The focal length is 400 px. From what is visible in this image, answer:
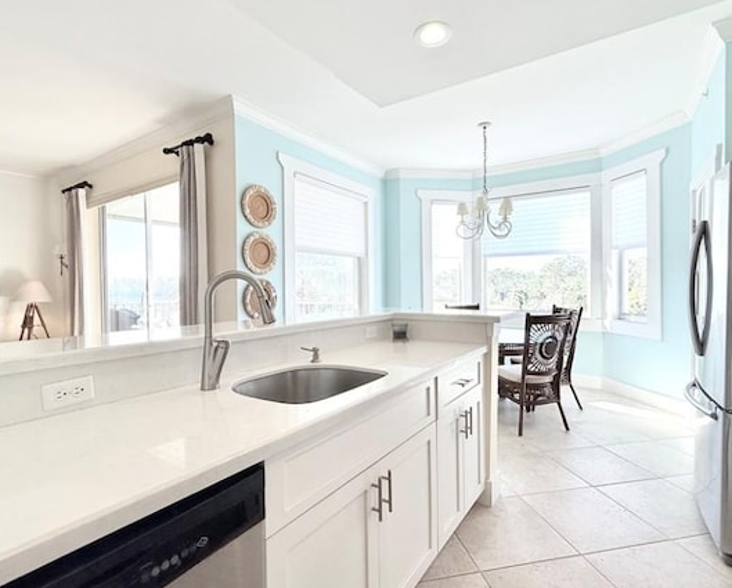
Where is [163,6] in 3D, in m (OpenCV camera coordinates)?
(-1.06, -1.51, 2.13)

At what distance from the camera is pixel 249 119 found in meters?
3.37

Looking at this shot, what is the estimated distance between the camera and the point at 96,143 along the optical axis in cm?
415

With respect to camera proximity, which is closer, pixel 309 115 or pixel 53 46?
pixel 53 46

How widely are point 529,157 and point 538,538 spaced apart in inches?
164

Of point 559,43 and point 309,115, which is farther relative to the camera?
point 309,115

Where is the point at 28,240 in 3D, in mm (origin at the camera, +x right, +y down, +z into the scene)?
(-4245, -679, 5148)

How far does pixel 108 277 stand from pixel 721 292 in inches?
224

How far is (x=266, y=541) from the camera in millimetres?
895

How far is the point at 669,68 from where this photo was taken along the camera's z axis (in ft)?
9.35

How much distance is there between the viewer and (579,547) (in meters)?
1.93

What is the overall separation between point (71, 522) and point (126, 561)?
12 centimetres

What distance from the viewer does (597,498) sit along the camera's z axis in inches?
92.4

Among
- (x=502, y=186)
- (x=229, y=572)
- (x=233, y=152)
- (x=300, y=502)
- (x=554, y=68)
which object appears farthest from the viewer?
(x=502, y=186)

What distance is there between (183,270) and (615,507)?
350cm

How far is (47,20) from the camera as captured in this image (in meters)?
2.24

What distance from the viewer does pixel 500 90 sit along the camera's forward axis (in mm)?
3127

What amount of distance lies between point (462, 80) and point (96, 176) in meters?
4.50

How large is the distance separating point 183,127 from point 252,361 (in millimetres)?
2871

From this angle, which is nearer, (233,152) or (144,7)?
(144,7)

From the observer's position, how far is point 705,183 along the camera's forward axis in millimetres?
2062

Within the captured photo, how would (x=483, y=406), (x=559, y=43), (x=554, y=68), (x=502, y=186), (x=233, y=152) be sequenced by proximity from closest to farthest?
(x=559, y=43) < (x=483, y=406) < (x=554, y=68) < (x=233, y=152) < (x=502, y=186)

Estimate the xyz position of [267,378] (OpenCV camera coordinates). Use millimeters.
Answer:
(-394, 340, 1630)
